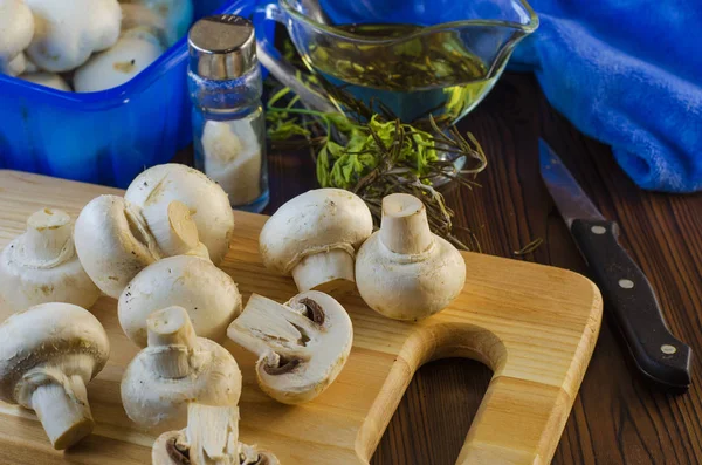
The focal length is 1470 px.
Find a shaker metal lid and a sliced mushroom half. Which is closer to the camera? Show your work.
Shaker metal lid: pixel (222, 47), depth ≈ 70.8 cm
Sliced mushroom half: pixel (295, 343), depth ≈ 62.7 cm
Depths: 62.7 < 70.8
Answer: sliced mushroom half
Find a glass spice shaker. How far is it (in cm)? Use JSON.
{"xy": [229, 108], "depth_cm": 73.9}
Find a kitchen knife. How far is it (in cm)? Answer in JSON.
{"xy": [617, 278], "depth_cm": 70.4}
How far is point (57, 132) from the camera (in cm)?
74.8
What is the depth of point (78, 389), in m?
0.61
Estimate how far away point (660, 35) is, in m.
0.87
